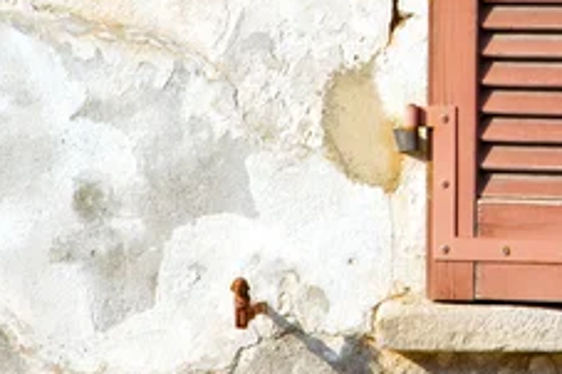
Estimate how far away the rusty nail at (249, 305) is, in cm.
282.2
